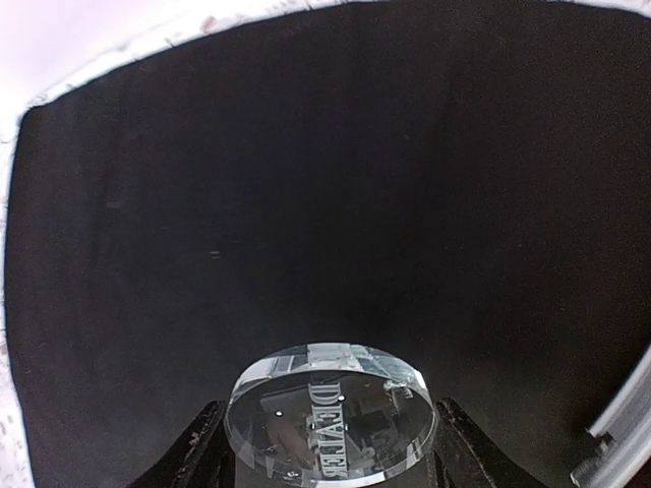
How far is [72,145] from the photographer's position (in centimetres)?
18.4

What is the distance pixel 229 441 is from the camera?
0.266 ft

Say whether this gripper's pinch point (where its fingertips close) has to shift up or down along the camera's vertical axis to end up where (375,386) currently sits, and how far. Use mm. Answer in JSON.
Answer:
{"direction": "up", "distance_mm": 19}

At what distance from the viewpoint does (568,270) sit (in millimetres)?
103

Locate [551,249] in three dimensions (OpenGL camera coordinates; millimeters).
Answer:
(79, -3, -105)

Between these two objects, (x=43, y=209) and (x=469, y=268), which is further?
(x=43, y=209)

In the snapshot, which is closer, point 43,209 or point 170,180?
point 170,180

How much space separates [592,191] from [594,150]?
1.6cm

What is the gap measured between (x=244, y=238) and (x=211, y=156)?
1.67 inches

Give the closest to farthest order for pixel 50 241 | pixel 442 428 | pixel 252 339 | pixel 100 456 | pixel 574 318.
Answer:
pixel 442 428, pixel 574 318, pixel 252 339, pixel 100 456, pixel 50 241

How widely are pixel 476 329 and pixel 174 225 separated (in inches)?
5.30

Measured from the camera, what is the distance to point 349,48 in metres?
0.133

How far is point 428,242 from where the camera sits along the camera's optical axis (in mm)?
118

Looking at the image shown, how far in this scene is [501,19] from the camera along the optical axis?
115 mm

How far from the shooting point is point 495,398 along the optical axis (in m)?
0.106

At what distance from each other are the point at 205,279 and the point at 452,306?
0.328 ft

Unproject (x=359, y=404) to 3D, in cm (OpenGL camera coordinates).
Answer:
(0.7, -3.8, -7.5)

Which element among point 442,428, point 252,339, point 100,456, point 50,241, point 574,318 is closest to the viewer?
point 442,428

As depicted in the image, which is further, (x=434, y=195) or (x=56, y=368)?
(x=56, y=368)

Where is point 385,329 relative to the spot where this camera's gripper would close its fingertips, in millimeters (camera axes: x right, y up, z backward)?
(19, 21, -27)

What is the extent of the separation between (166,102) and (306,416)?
0.538 ft

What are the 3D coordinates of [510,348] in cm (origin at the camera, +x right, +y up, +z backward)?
(6.4, -3.7, -10.7)

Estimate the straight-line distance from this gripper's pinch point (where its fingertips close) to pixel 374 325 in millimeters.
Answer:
39

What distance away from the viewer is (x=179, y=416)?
0.143 m

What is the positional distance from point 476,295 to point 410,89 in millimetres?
81

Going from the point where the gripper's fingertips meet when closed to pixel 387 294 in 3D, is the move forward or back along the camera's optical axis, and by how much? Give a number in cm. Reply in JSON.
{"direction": "forward", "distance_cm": 2.7}

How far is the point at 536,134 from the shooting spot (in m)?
0.109
